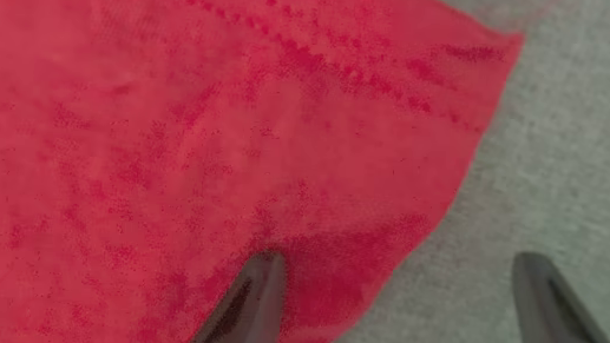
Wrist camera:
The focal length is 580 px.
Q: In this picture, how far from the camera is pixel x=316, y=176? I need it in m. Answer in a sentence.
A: The camera sees pixel x=316, y=176 at a depth of 0.10 meters.
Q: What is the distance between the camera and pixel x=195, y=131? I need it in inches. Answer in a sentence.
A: Relative to the camera, pixel x=195, y=131 sits at a depth of 4 inches.
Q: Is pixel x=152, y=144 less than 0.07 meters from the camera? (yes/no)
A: no
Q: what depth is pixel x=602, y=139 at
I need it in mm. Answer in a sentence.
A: Measured from the camera, pixel x=602, y=139 is 103 millimeters away.
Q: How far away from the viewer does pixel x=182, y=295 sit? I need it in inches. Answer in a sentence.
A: Pixel x=182, y=295 lies at roughly 4 inches from the camera.
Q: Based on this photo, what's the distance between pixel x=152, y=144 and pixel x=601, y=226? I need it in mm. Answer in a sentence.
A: The Euclidean distance from pixel x=152, y=144 to pixel x=601, y=226 measures 83 millimeters.
